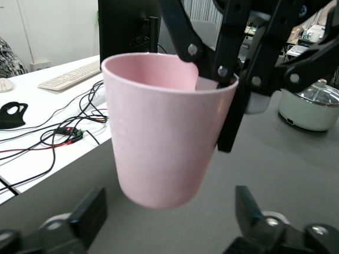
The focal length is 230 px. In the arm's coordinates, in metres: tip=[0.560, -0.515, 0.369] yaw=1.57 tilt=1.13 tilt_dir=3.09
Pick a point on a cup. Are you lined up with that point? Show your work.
Cup: pixel (163, 130)
Going straight down, the gripper lands at: (171, 201)
Error right in the picture ≈ -0.008 m
Error up in the picture ≈ -0.007 m, after correcting for the viewing angle (in raw pixels, the point is above the landing spot)
Picture right, in the arm's axes = (cos(yaw), sin(yaw)) = (cos(1.57), sin(1.57)) = (0.001, 1.000)
Picture up, in the arm's axes = (-sin(yaw), cos(yaw)) = (-1.000, 0.001)
Move = error right · picture right + error up · picture up = -0.008 · (0.001, 1.000) + (-0.007) · (-1.000, 0.001) = (0.007, -0.008) m
Target = tip + move = (0.560, -0.515) + (0.007, -0.008) = (0.567, -0.523) m
Length of the move = √(0.007² + (-0.008)²) = 0.011 m
Lined up (within 0.02 m)? 0.011 < 0.02, so yes
